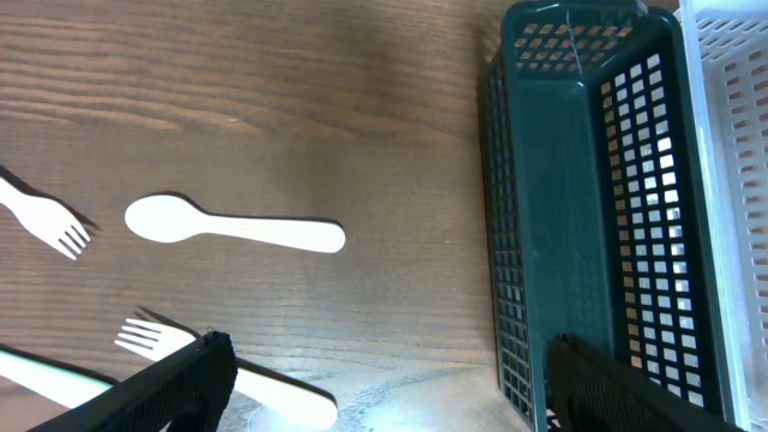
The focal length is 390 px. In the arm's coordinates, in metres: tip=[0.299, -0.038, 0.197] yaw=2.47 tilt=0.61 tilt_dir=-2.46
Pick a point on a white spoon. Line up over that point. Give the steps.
White spoon: pixel (163, 220)
Spot straight below the gripper: (345, 296)
Gap right in the image ≈ -0.135 m
Gap up in the image ≈ 0.055 m
Image right, in the arm's axes = (cos(yaw), sin(yaw)) = (cos(2.47), sin(2.47)) = (-0.783, 0.622)
Image up, in the arm's axes = (-sin(yaw), cos(yaw)) = (-0.622, -0.783)
Move = gap right × image right + gap up × image up = -0.135 × (-0.783, 0.622) + 0.055 × (-0.622, -0.783) = (0.071, -0.127) m
New position = tip + move = (0.299, -0.038) + (0.071, -0.127) = (0.370, -0.165) m
Length of the move = √(0.071² + (-0.127)²) = 0.145 m
Lined up before the move (within 0.02 m)? 0.145 ≥ 0.02, so no
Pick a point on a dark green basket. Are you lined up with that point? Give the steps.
Dark green basket: pixel (604, 268)
Spot straight below the gripper: (345, 296)
Gap right in the image ≈ 0.215 m
Gap up in the image ≈ 0.022 m
Image right, in the arm's axes = (cos(yaw), sin(yaw)) = (cos(2.47), sin(2.47)) = (-0.783, 0.622)
Image up, in the arm's axes = (-sin(yaw), cos(yaw)) = (-0.622, -0.783)
Move = gap right × image right + gap up × image up = 0.215 × (-0.783, 0.622) + 0.022 × (-0.622, -0.783) = (-0.182, 0.117) m
New position = tip + move = (0.299, -0.038) + (-0.182, 0.117) = (0.117, 0.079) m
Length of the move = √((-0.182)² + 0.117²) = 0.216 m
Lined up (within 0.02 m)? 0.216 ≥ 0.02, so no
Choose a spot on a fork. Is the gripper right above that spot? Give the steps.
Fork: pixel (43, 216)
Spot straight below the gripper: (345, 296)
Gap right in the image ≈ -0.216 m
Gap up in the image ≈ 0.055 m
Image right, in the arm's axes = (cos(yaw), sin(yaw)) = (cos(2.47), sin(2.47)) = (-0.783, 0.622)
Image up, in the arm's axes = (-sin(yaw), cos(yaw)) = (-0.622, -0.783)
Move = gap right × image right + gap up × image up = -0.216 × (-0.783, 0.622) + 0.055 × (-0.622, -0.783) = (0.135, -0.177) m
New position = tip + move = (0.299, -0.038) + (0.135, -0.177) = (0.434, -0.215) m
Length of the move = √(0.135² + (-0.177)²) = 0.223 m
Lined up (within 0.02 m)? 0.223 ≥ 0.02, so no
